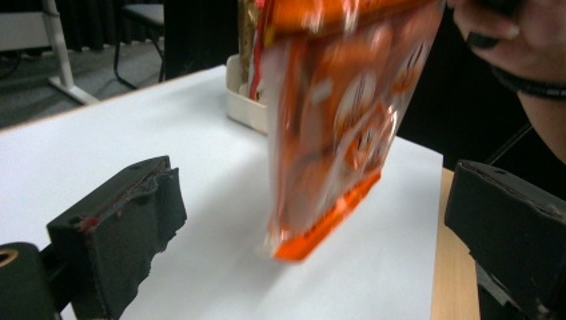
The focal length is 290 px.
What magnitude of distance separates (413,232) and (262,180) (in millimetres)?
197

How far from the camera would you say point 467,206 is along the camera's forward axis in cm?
8.0

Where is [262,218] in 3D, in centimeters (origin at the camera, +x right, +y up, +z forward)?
(-2.3, -6.3, 31.9)

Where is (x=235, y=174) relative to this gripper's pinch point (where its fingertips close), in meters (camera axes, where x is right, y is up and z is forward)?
(-0.070, -0.010, 0.256)

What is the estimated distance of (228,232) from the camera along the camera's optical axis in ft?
0.961

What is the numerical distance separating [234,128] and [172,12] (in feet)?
3.933

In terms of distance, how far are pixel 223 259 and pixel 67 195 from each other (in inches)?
6.72

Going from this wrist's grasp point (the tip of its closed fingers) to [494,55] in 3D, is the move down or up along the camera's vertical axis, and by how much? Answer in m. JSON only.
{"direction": "up", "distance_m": 0.102}

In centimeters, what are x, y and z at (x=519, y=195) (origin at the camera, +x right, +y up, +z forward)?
(5.4, -0.8, 6.6)

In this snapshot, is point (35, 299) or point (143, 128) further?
point (143, 128)

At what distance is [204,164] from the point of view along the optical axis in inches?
14.59

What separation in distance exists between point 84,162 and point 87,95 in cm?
153.1

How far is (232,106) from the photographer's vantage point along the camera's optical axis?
0.456 meters

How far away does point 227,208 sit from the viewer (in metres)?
0.319

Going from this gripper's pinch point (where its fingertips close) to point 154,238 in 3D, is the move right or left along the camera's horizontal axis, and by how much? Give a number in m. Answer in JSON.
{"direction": "left", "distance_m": 0.043}

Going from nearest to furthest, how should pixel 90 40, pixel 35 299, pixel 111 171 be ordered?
pixel 35 299 → pixel 111 171 → pixel 90 40

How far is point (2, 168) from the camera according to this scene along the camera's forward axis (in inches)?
11.62

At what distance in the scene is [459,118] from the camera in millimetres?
705

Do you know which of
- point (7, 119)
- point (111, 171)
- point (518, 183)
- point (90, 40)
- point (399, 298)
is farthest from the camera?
point (90, 40)

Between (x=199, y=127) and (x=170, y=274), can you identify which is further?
(x=199, y=127)

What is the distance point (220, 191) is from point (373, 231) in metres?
0.184

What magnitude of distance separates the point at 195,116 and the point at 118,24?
7.212ft

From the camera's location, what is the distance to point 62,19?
186.8 cm

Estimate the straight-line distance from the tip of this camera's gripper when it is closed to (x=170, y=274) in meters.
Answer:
0.191

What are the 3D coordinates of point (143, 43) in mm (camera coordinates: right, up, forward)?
(-1191, 1000, 2456)

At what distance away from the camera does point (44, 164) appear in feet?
1.023

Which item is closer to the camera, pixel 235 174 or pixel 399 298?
pixel 399 298
